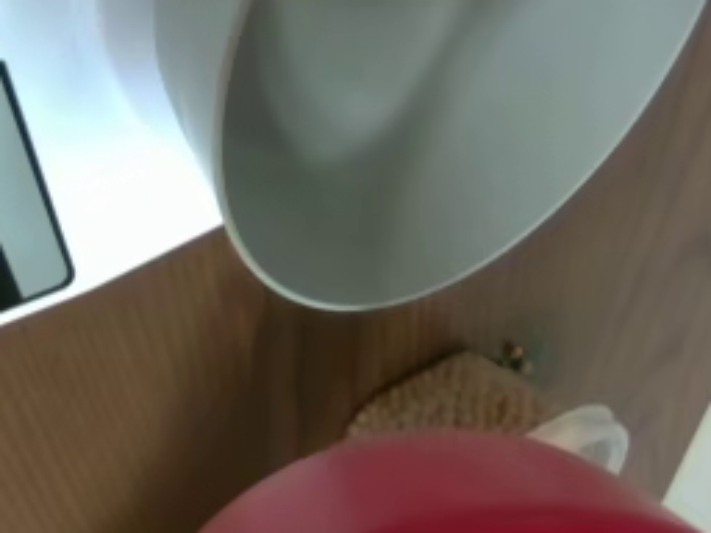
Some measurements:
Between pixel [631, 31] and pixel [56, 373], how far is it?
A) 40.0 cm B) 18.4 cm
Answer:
B) 18.4 cm
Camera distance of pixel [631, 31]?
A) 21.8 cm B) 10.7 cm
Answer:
A) 21.8 cm
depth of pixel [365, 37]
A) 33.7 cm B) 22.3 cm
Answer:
B) 22.3 cm
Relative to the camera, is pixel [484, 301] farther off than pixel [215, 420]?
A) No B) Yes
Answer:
B) Yes
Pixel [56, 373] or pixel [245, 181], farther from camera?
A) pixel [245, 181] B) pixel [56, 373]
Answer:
B) pixel [56, 373]
